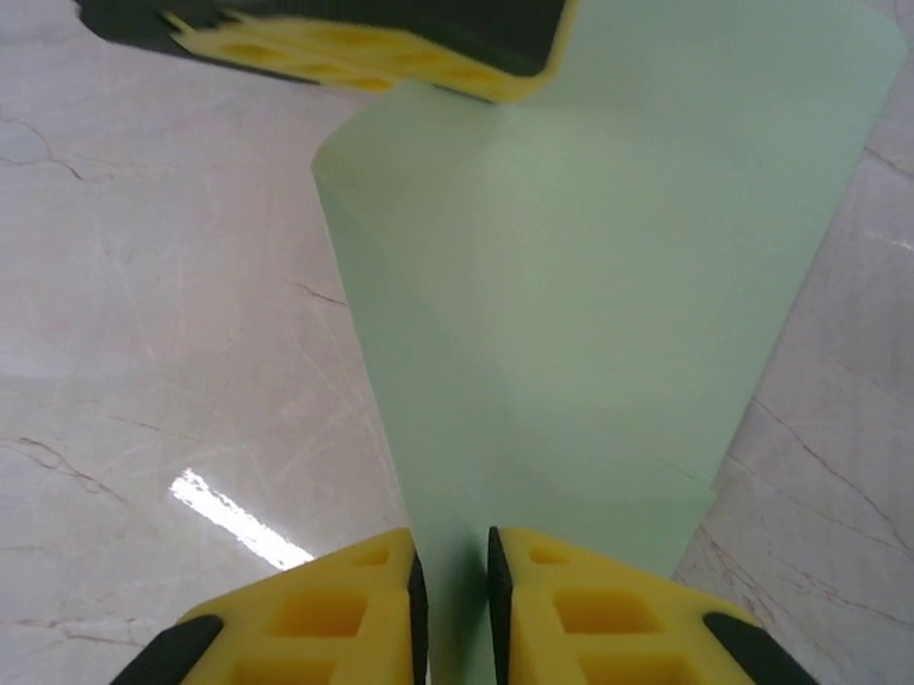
### left/right + up/down from the gripper's centerline to the thin pale mint-green paper sheet at (576, 263)
In cm, please. Roughly is fine.
right 2 and up 4

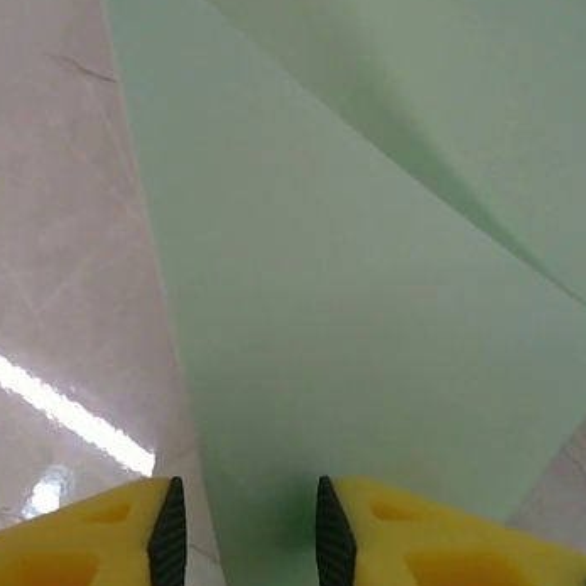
### left/right + up/down from the gripper's centerline to the thin pale mint-green paper sheet at (362, 335)
In cm, please. Roughly is fine.
right 2 and up 1

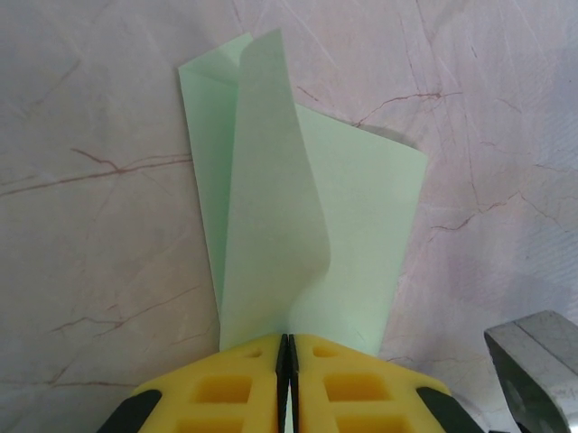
### left/right + up/down from the gripper's centerline to the thin pale mint-green paper sheet at (310, 196)
In cm, please. Roughly is fine.
right 1 and up 4

